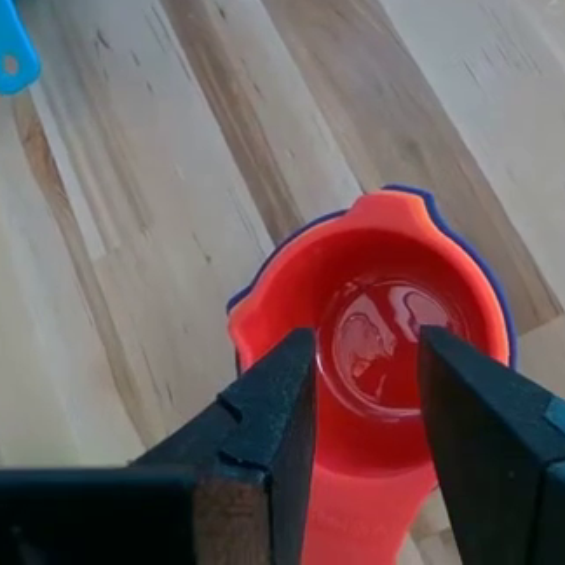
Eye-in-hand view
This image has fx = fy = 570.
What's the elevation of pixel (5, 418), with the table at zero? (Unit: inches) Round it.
Its height is 0 in.
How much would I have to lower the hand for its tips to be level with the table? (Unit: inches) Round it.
The tips are 5 in up.
